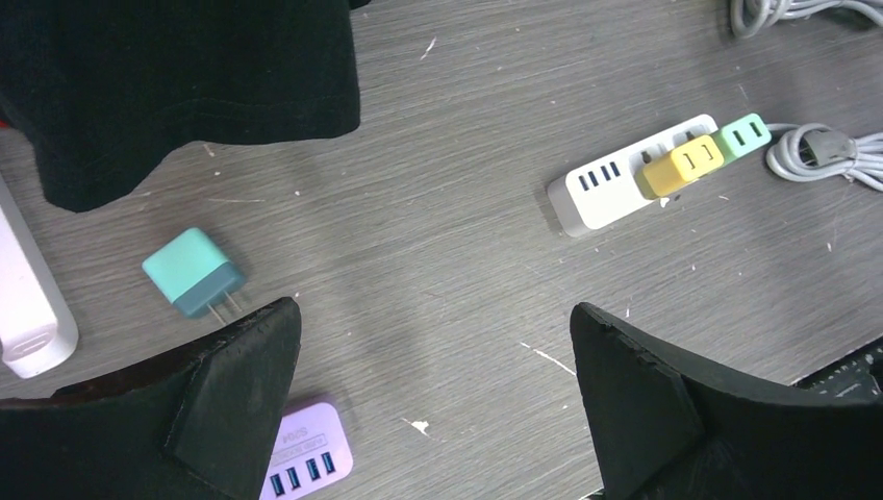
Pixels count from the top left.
Which way do you tap the teal plug at 194,275, right or left in this view, to close the gap between it and the yellow USB plug at 694,158? -> right
To back away from the teal plug at 194,275, should the gripper move toward the right or left side of the image? -> right
Splitting the photo down the middle, which half would be safe to throw away if the yellow USB plug at 694,158 is needed, left or right? -> left
